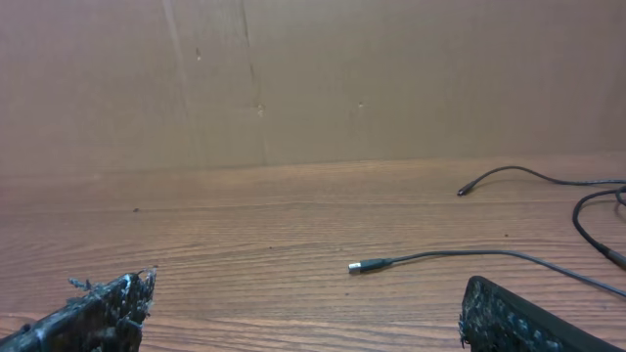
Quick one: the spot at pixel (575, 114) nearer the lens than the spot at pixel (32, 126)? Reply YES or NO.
YES.

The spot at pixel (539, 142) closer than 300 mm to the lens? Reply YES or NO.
NO.

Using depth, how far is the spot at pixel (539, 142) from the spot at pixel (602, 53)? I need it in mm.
It's about 162 mm.

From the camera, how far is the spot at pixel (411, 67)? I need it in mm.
Estimated at 552 mm.

